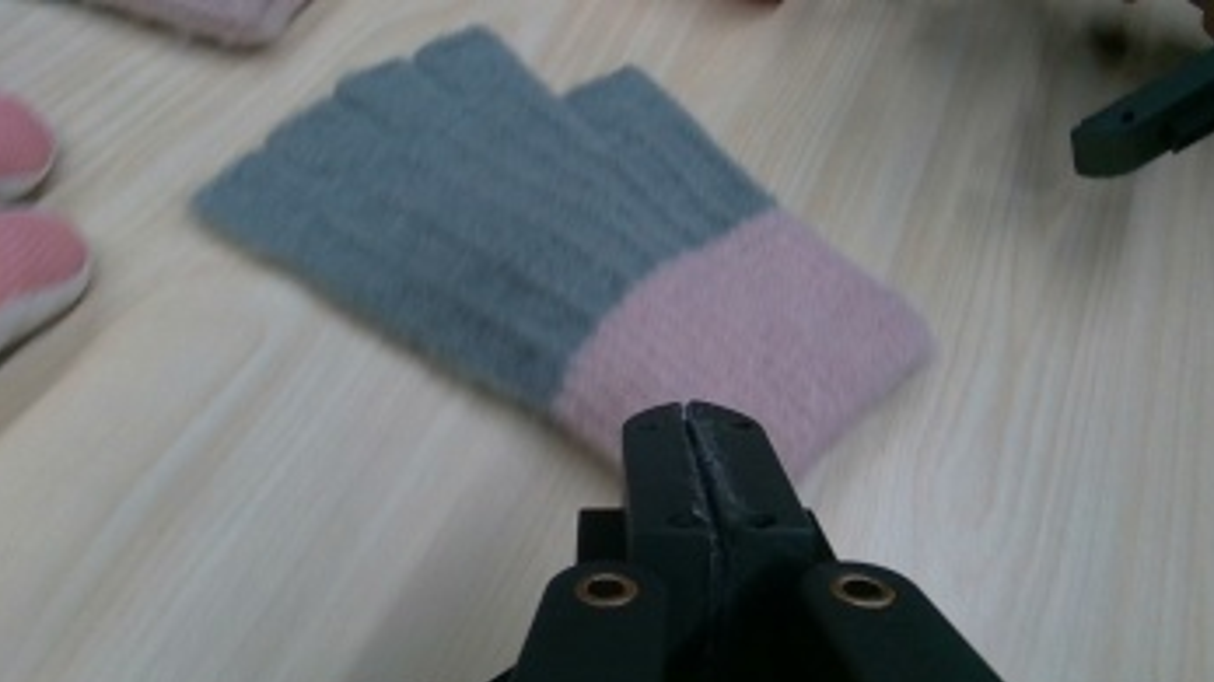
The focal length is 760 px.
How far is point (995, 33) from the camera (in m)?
0.270
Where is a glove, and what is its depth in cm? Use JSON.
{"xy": [579, 299], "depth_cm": 18.3}
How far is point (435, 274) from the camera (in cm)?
18.0
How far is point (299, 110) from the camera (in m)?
0.199
